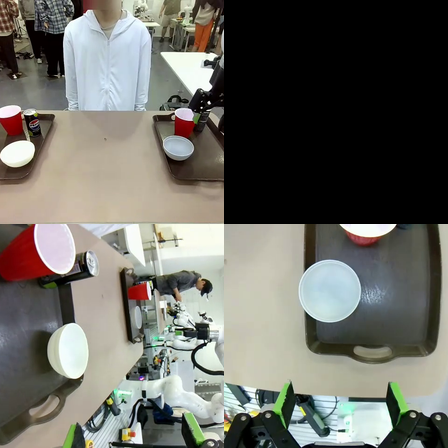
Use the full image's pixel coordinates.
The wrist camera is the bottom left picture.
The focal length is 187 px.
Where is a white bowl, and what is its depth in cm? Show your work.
Position in the image: (68, 350)
Opposite edges: (67, 324), (67, 377)
Apparent size = 377 - 324 = 53 px
True size ≈ 10.2 cm
Depth = focal length × true size / apparent size = 187 × 10.2 / 53 = 36.0 cm
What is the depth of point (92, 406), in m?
0.560
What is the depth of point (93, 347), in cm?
59.3
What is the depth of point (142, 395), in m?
1.088
